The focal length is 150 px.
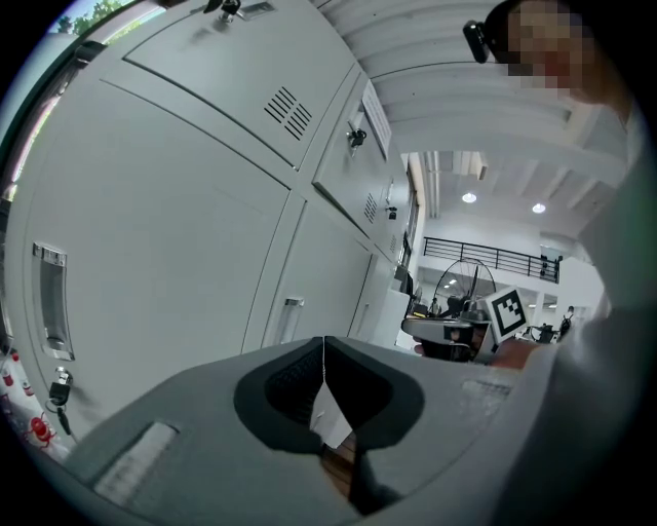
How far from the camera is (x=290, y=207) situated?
0.672 ft

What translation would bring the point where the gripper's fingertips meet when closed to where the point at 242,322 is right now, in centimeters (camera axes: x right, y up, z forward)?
(-11.5, -2.4, 6.6)

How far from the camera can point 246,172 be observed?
14.8 cm

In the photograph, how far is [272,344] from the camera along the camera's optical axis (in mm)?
218

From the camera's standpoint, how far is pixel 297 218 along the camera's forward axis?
218 millimetres

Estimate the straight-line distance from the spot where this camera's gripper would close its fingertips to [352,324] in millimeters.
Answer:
352

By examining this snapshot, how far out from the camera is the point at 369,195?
37.0 centimetres

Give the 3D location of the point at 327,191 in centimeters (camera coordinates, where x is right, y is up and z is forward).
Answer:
(0.2, 11.6, 24.5)

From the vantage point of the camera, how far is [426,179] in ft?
13.591

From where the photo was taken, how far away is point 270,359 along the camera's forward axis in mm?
71

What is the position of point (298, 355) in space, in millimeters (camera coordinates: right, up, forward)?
(-16, -53, 77)

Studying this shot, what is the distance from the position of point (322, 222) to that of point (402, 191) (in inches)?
22.34

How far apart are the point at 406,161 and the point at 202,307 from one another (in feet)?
9.992

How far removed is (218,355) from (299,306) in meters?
0.140

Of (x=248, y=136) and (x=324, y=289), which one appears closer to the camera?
(x=248, y=136)

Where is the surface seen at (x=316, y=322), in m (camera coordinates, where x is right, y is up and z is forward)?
(-0.021, -0.121, 0.295)

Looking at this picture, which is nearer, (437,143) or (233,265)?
(233,265)

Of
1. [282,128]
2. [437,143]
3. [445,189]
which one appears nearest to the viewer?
[282,128]

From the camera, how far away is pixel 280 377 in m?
0.062

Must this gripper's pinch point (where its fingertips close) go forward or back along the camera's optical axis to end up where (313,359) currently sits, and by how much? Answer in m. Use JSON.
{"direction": "back", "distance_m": 0.022}

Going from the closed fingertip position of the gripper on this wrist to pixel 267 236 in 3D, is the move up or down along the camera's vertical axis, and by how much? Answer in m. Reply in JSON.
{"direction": "up", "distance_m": 0.084}

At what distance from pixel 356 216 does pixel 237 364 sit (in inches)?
13.23

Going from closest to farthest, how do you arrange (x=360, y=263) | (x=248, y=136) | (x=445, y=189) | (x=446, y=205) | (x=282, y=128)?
(x=248, y=136) → (x=282, y=128) → (x=360, y=263) → (x=445, y=189) → (x=446, y=205)

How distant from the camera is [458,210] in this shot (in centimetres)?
490.4

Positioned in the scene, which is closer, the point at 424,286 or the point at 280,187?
the point at 280,187

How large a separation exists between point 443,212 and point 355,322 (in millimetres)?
6978

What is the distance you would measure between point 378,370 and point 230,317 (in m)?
0.172
